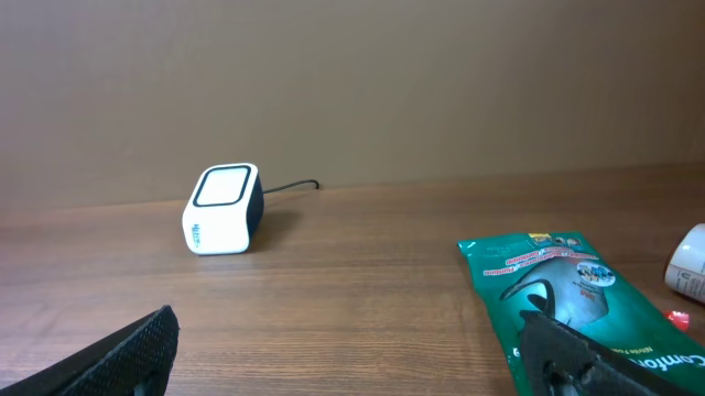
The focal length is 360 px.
Q: Sideways distance, fingertips to the scanner at (224, 209)? I need it in centimetres. Round it. Spell it out.
A: Seventeen centimetres left
Q: Quick one: fingertip distance to the packet at (573, 287)? I need it in centimetres. Round it. Spell it out.
A: Thirty-one centimetres
Q: How far in the gripper's pointing direction does the scanner at (224, 209) lie beyond the fingertips? I need it in centimetres. Round it. Spell it out.
A: Thirty-four centimetres
